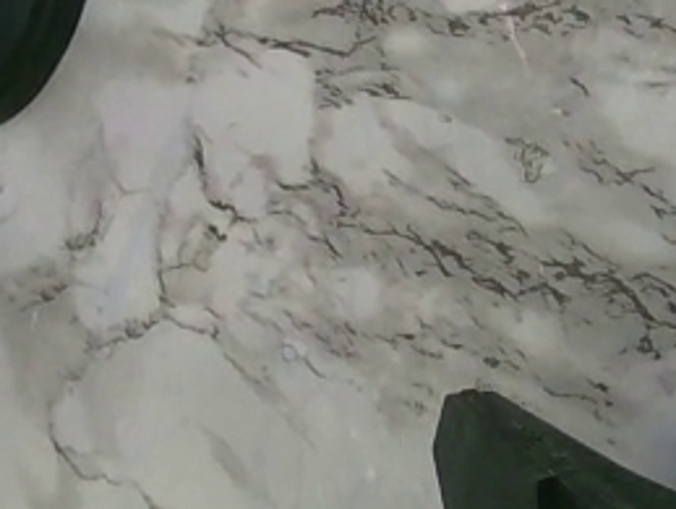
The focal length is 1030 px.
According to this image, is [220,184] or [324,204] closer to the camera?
[324,204]

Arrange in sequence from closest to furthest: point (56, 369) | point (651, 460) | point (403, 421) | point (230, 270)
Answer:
1. point (651, 460)
2. point (403, 421)
3. point (230, 270)
4. point (56, 369)

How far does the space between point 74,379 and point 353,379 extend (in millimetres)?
99

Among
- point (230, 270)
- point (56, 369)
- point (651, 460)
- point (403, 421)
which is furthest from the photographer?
point (56, 369)

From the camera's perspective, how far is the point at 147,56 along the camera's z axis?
271 millimetres

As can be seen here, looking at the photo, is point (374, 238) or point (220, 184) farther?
point (220, 184)

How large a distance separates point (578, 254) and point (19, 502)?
187 millimetres

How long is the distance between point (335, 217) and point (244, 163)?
0.032 metres

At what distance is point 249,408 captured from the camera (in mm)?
239

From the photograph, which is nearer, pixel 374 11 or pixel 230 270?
pixel 374 11

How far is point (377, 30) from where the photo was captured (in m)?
0.223

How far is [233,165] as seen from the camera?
248mm

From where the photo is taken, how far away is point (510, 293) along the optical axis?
0.652ft

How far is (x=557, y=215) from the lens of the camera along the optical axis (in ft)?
0.636

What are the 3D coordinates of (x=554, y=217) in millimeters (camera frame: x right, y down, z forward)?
(39, -7, 194)

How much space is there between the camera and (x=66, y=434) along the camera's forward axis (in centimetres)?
28.2

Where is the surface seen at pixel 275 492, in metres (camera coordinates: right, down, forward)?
(-0.014, 0.054, 0.232)

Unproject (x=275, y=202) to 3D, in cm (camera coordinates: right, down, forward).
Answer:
(-1.5, -1.2, 23.8)

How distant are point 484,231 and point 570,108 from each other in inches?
1.09

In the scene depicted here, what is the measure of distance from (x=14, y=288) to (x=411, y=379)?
148 millimetres

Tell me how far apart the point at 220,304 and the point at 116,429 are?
0.167ft

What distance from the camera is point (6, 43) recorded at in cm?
29.1

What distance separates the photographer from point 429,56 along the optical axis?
0.703 feet
